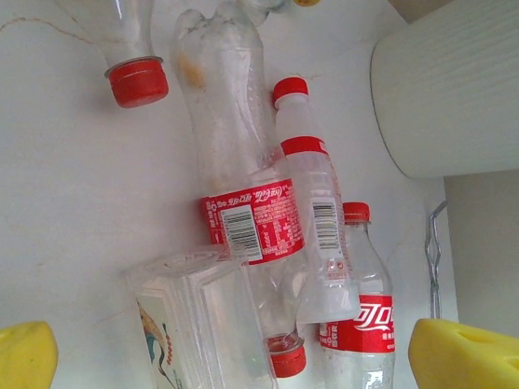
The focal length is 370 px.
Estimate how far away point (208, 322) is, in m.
0.180
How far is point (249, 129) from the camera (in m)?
0.226
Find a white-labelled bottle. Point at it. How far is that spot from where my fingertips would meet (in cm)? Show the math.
Where the fingertips would meet: at (232, 339), depth ≈ 9.4 cm
White-labelled bottle: at (330, 296), depth ≈ 25.7 cm
Forward = object depth - fingertip depth = 25.7 - 9.4 = 16.3 cm
Right of the fingertips ≈ 7.2 cm
Down from the fingertips ≈ 3.1 cm
Distance = sqrt(forward^2 + right^2 + down^2) = sqrt(16.3^2 + 7.2^2 + 3.1^2) = 18.1 cm
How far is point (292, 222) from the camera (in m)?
0.229
